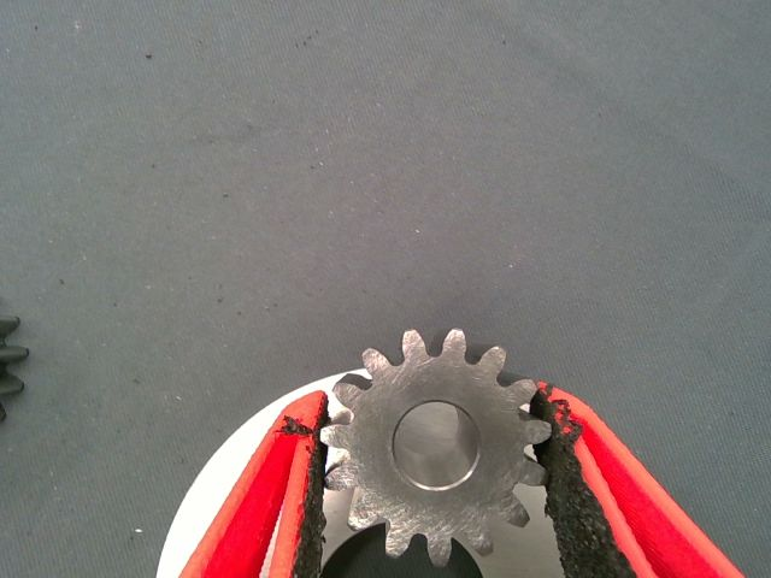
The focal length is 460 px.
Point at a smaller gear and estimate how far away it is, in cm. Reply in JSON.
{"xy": [436, 446], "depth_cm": 8.4}
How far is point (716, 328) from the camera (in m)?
0.146
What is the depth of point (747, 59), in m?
0.155
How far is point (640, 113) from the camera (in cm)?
15.2
